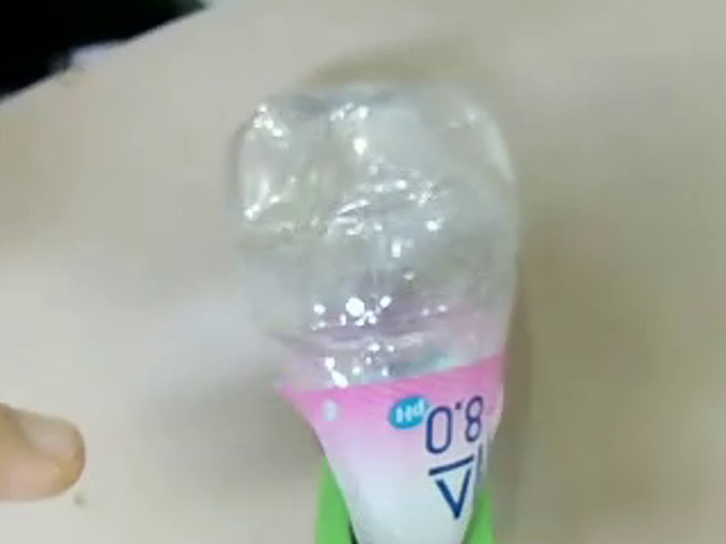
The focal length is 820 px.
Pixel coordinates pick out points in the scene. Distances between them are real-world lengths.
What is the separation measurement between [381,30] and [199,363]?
0.080 m

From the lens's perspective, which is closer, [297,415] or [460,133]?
[460,133]

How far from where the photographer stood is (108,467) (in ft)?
0.605

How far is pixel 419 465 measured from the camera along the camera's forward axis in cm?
11.1

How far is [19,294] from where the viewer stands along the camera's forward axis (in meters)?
0.179

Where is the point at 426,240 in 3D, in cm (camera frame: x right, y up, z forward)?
(0.8, 0.4, 11.1)

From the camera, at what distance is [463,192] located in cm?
11.3

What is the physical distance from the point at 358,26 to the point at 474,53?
0.93 inches

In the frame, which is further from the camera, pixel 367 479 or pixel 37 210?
pixel 37 210

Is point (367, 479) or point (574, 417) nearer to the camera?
point (367, 479)

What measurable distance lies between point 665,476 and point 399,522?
0.087m

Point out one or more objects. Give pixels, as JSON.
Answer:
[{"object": "small clear bottle", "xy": [378, 299]}]

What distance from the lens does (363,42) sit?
0.162 metres

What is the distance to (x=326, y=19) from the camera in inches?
6.37

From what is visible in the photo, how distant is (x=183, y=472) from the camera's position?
183 millimetres

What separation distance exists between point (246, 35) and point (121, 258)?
0.179 ft

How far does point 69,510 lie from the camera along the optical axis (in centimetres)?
18.8

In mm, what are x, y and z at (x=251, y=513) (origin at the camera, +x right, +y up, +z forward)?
(-25, -55, 183)
